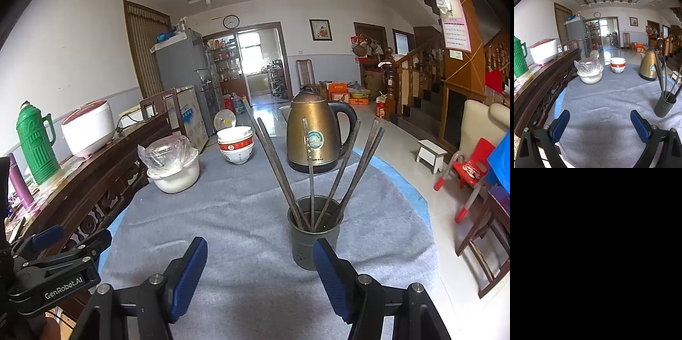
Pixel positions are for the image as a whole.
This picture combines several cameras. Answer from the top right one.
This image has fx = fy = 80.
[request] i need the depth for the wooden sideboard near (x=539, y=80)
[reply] 33.0 cm.
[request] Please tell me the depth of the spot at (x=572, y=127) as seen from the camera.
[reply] 29.1 cm.
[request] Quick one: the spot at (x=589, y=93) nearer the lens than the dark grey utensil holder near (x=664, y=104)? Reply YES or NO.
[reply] NO.
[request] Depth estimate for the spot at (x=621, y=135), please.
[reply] 24.1 cm.
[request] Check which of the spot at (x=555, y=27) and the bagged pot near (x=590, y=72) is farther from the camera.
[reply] The spot at (x=555, y=27).
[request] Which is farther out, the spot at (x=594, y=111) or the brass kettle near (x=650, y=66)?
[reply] The brass kettle near (x=650, y=66).
